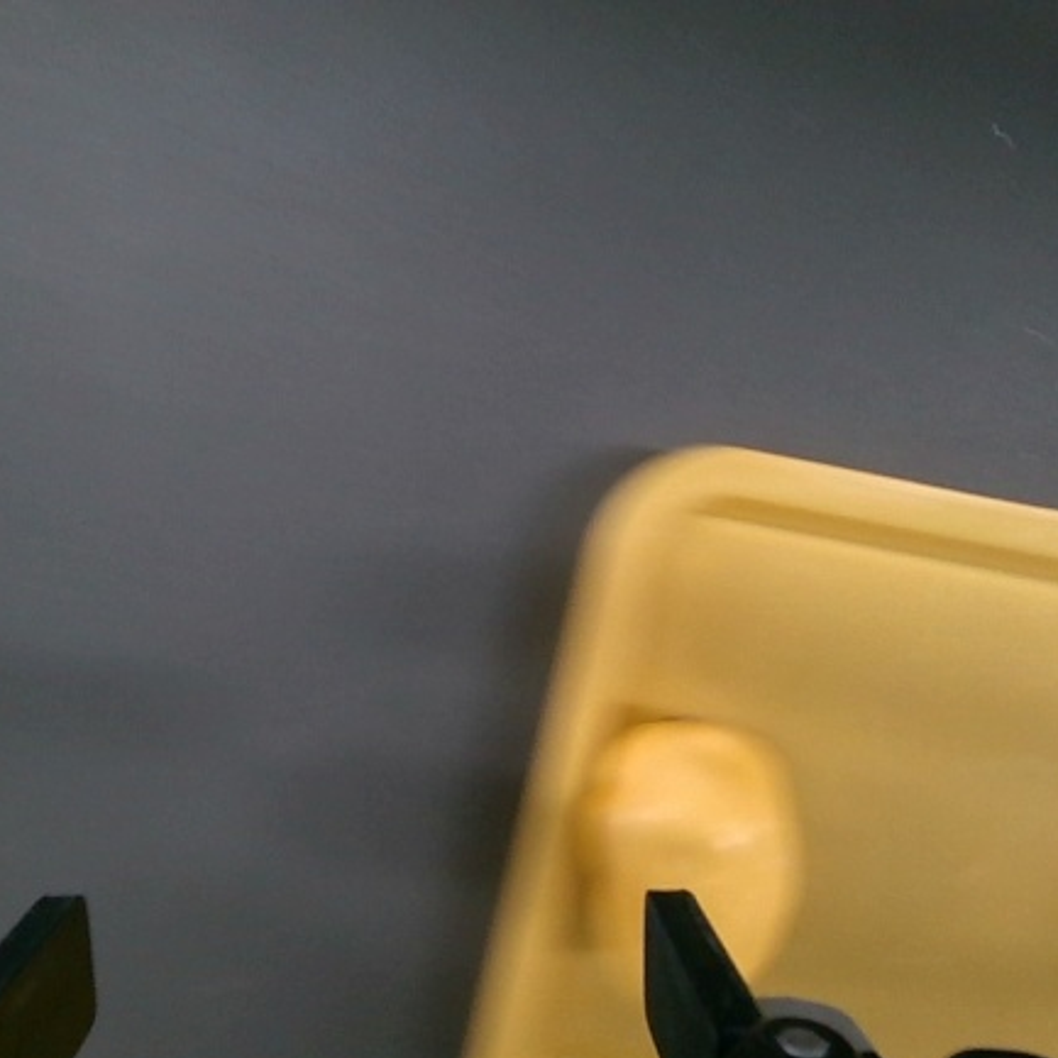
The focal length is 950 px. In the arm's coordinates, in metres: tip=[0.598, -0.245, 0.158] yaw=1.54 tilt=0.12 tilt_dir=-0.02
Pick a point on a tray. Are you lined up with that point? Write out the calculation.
Tray: at (959, 709)
Spot straight below the gripper: (398, 683)
Gap right in the picture ≈ 0.189 m
Gap up in the picture ≈ -0.013 m
Picture right, in the arm's axes = (cos(yaw), sin(yaw)) = (cos(1.54), sin(1.54)) = (0.031, 1.000)
Picture up, in the arm's axes = (-sin(yaw), cos(yaw)) = (-1.000, 0.031)
Move = gap right · picture right + gap up · picture up = 0.189 · (0.031, 1.000) + (-0.013) · (-1.000, 0.031) = (0.019, 0.189) m
Target = tip + move = (0.598, -0.245) + (0.019, 0.189) = (0.617, -0.056) m
Distance to move = √(0.019² + 0.189²) = 0.190 m
Lined up (within 0.02 m)? 0.190 ≥ 0.02, so no
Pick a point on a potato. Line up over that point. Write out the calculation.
Potato: at (690, 822)
Spot straight below the gripper: (398, 683)
Gap right in the picture ≈ 0.089 m
Gap up in the picture ≈ -0.035 m
Picture right, in the arm's axes = (cos(yaw), sin(yaw)) = (cos(1.54), sin(1.54)) = (0.031, 1.000)
Picture up, in the arm's axes = (-sin(yaw), cos(yaw)) = (-1.000, 0.031)
Move = gap right · picture right + gap up · picture up = 0.089 · (0.031, 1.000) + (-0.035) · (-1.000, 0.031) = (0.038, 0.088) m
Target = tip + move = (0.598, -0.245) + (0.038, 0.088) = (0.636, -0.157) m
Distance to move = √(0.038² + 0.088²) = 0.096 m
Lined up already (within 0.02 m)? 0.096 ≥ 0.02, so no
